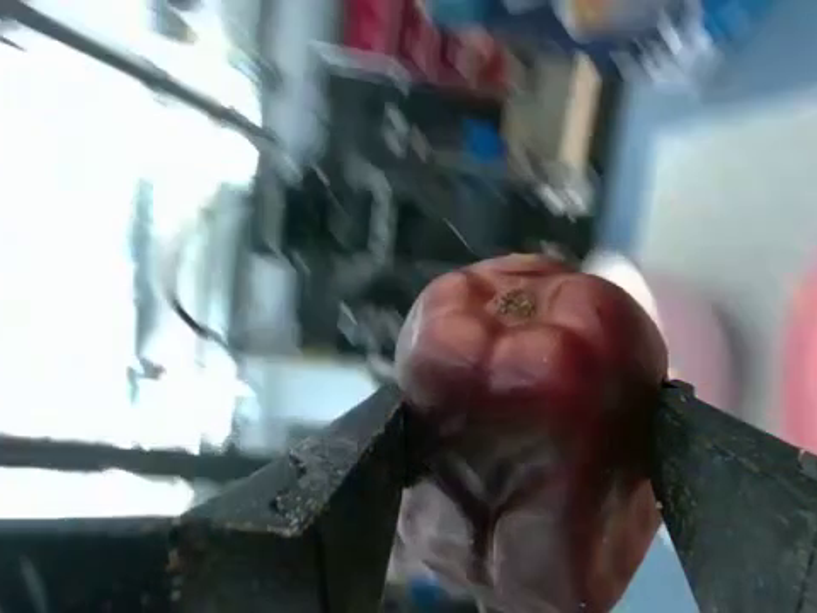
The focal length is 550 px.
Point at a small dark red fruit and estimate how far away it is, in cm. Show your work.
Location: (531, 351)
Edge pixels: (426, 434), (649, 434)
Span in the image = 649 - 426 = 223 px
Real span: about 4.0 cm
Depth = focal length * real span / span in the image = 550 * 4.0 / 223 = 9.9 cm
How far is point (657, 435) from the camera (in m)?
0.095
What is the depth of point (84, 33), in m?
1.984
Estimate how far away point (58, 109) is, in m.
2.564
